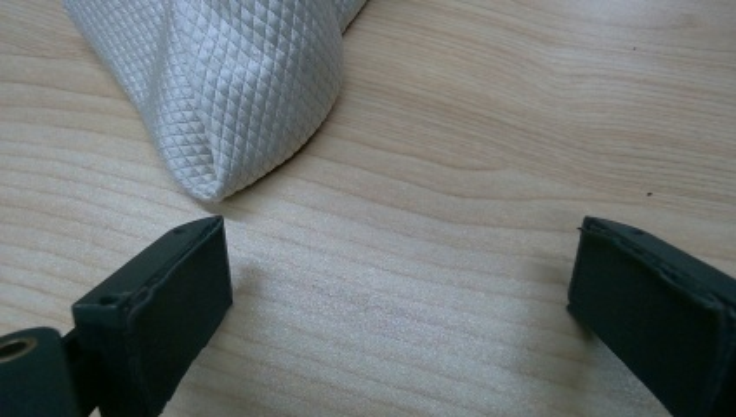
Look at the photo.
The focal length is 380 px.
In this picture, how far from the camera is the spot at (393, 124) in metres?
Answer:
0.122m
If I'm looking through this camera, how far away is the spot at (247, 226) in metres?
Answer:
0.106m
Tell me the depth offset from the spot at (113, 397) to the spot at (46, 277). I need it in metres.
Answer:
0.041m
